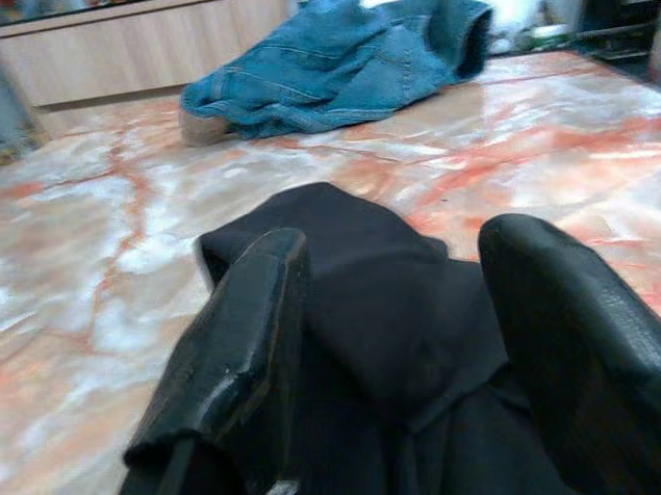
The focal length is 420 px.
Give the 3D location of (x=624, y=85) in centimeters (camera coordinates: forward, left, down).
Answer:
(50.7, -35.9, -19.8)

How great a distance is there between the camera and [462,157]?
0.387m

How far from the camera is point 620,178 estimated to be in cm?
32.0

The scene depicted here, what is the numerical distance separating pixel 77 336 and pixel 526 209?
0.304m

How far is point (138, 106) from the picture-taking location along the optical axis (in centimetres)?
71.4

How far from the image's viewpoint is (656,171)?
1.065 feet

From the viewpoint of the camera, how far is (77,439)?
0.613ft

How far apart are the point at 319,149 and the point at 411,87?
0.158 meters

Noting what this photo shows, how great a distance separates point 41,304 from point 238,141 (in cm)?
28.8

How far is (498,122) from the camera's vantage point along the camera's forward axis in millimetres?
454

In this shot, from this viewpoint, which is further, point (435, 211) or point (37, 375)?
point (435, 211)

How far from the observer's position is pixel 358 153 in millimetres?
426

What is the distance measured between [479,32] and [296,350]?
610mm

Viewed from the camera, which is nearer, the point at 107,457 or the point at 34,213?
the point at 107,457

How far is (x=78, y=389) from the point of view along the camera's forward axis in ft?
0.695

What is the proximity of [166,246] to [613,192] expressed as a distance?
1.101ft

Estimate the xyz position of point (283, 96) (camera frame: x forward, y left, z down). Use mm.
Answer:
(496, 56, -181)

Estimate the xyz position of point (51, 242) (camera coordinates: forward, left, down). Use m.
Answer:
(0.352, 0.236, -0.004)

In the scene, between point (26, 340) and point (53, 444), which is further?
point (26, 340)

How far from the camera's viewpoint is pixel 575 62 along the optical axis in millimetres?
623

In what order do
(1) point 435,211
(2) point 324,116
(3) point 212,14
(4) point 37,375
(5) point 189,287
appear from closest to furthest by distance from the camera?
1. (4) point 37,375
2. (5) point 189,287
3. (1) point 435,211
4. (2) point 324,116
5. (3) point 212,14

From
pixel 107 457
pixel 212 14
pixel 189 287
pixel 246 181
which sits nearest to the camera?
pixel 107 457

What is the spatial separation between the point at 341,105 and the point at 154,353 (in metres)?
0.374
